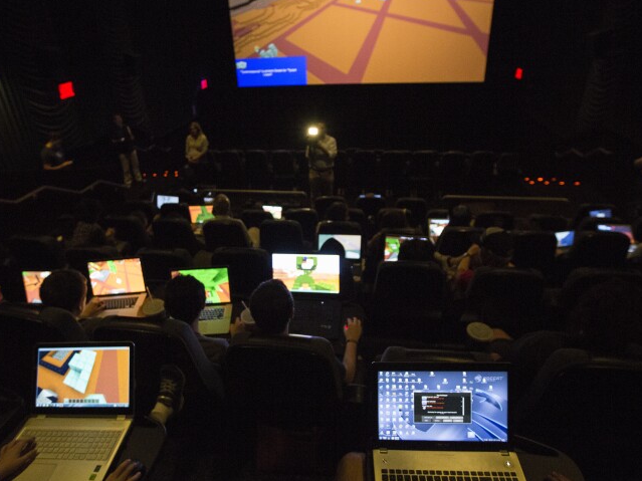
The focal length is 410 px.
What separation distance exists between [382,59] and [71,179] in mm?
6761

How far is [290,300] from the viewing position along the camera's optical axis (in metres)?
2.06

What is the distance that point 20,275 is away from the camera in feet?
10.6

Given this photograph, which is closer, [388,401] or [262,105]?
[388,401]

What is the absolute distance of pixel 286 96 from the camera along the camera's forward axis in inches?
405

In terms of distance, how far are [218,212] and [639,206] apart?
5677 millimetres

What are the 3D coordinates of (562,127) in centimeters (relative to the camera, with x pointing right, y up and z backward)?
(575, 274, -995)

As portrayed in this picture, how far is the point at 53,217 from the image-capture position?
625 cm

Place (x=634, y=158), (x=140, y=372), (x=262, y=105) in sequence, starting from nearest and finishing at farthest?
(x=140, y=372) < (x=634, y=158) < (x=262, y=105)

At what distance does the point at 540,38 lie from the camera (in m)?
9.60

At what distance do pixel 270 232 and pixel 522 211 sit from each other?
213 inches

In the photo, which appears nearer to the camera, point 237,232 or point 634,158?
point 237,232

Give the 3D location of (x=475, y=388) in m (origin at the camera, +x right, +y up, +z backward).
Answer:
(0.61, -0.58, -1.67)

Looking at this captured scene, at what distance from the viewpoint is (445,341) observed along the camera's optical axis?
3.53 meters

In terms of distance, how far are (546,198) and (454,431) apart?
7.04 meters

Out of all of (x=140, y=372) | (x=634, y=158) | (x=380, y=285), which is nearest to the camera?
(x=140, y=372)

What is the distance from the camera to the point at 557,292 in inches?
141

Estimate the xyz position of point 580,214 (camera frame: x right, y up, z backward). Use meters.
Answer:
(3.22, 0.34, -5.24)

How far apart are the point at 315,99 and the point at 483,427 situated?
9.54 m

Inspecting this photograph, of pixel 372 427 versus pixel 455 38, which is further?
pixel 455 38

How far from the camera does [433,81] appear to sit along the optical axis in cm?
914

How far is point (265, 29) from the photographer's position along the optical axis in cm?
914

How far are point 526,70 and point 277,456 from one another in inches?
409
